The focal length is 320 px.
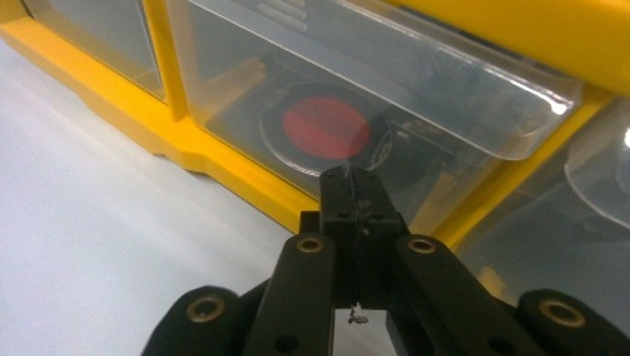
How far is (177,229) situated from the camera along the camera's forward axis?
0.142 meters

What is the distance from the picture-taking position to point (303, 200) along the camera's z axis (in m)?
0.133

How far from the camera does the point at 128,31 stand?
12.6 cm

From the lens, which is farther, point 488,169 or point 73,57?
point 73,57

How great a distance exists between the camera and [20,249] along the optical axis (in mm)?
127

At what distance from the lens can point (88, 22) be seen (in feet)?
0.470

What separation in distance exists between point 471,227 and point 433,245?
0.093ft

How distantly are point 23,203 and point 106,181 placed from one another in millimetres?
32

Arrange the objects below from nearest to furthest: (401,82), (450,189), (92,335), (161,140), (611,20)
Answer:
(611,20) → (401,82) → (450,189) → (92,335) → (161,140)

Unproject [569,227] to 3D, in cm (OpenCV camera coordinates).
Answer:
(6.0, 1.2, 7.5)

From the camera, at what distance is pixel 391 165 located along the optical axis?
0.084 metres

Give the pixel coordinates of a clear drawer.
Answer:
[349, 111]

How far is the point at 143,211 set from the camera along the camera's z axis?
0.145m

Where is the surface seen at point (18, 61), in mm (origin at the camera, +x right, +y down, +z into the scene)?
(-176, -69, 191)

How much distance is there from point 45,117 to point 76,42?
0.142 ft

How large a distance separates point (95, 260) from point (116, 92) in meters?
0.079

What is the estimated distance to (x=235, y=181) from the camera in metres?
0.141

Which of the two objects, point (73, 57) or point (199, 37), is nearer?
point (199, 37)
